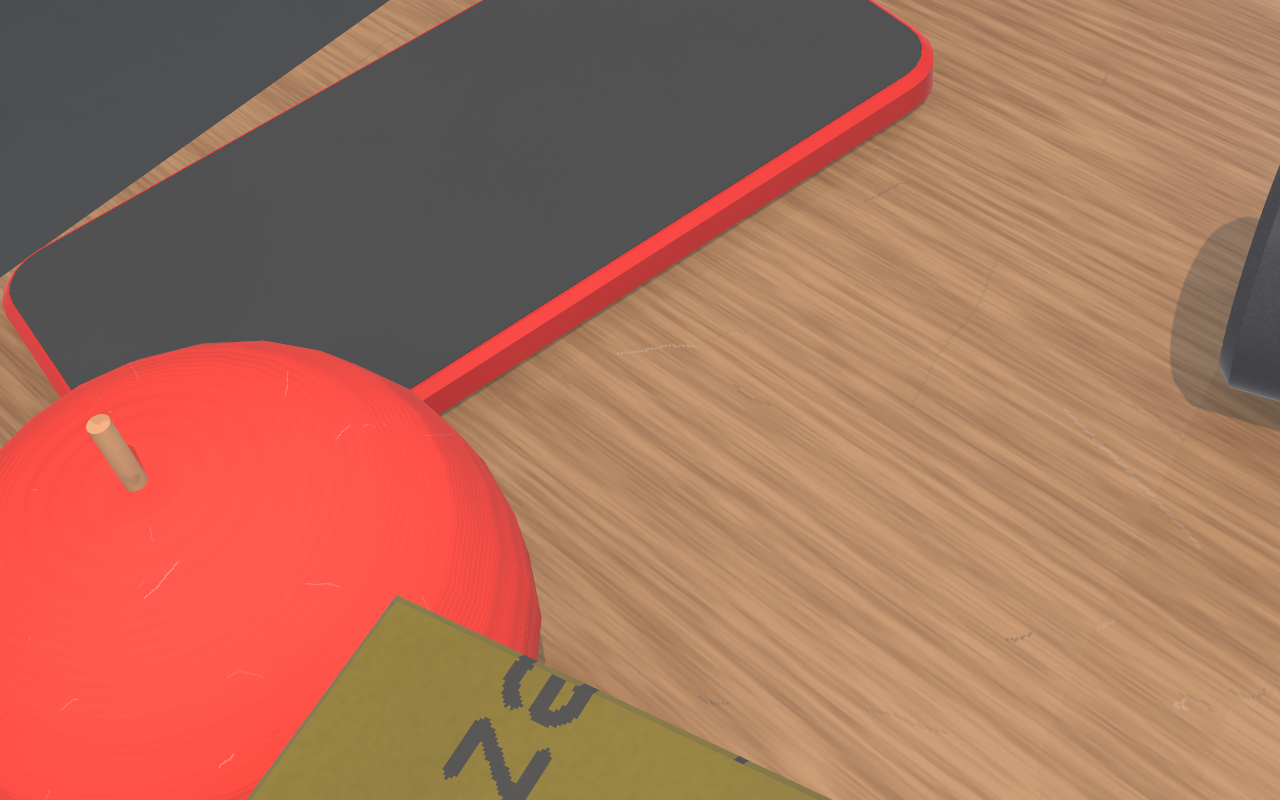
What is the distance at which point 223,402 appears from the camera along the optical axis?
0.589 ft

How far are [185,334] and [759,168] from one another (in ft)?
0.321

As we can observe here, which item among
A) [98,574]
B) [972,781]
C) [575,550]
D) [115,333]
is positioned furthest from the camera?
[115,333]

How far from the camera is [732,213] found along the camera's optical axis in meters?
0.271

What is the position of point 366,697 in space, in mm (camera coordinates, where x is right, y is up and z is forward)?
(-23, -25, 137)

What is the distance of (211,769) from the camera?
16.4cm

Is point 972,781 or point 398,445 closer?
point 398,445

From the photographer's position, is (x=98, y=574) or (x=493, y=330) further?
(x=493, y=330)

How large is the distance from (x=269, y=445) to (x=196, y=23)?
5.919 ft

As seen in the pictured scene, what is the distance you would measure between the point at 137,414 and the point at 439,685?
0.201 ft

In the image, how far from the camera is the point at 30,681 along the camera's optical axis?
6.51 inches

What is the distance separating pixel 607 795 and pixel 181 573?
0.194 ft

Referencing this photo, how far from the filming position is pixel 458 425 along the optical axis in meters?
0.257

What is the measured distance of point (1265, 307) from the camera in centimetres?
21.5

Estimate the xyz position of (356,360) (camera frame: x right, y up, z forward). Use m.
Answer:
(-0.045, 0.006, 0.257)

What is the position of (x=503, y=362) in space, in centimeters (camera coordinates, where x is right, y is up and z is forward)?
(-2.2, 0.6, 25.9)

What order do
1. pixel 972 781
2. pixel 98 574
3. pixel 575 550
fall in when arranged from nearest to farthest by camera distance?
pixel 98 574, pixel 972 781, pixel 575 550

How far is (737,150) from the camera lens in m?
0.275

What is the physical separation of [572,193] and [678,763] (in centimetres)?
15.8

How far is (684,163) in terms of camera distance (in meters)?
0.275

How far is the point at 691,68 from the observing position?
28.9cm

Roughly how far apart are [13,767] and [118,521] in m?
0.027
